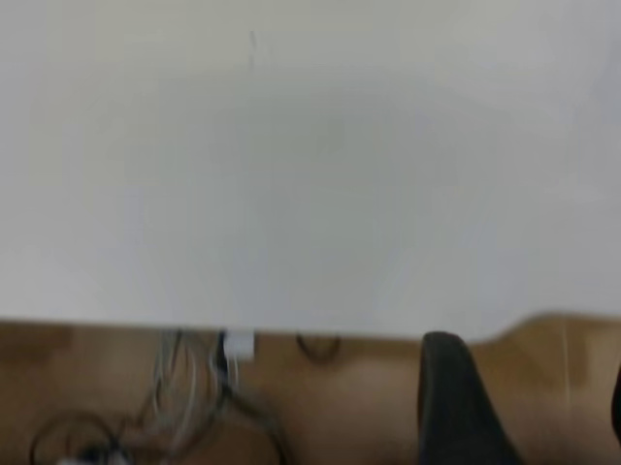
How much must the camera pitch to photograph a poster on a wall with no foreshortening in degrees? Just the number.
78

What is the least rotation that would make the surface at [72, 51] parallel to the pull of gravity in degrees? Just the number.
90

